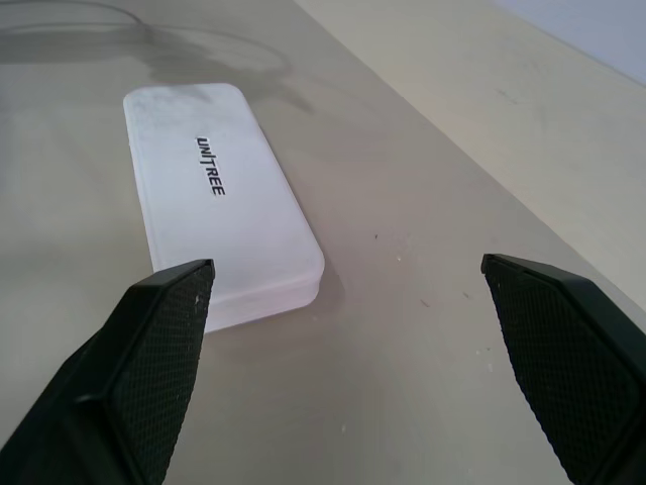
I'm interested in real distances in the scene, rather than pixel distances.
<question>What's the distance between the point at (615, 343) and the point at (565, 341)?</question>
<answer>about 9 mm</answer>
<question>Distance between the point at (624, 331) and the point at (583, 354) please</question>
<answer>about 7 mm</answer>
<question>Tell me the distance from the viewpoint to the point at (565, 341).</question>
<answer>about 69 mm</answer>
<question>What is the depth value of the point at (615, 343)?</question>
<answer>about 61 mm</answer>
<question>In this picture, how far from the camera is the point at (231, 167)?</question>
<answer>about 233 mm</answer>
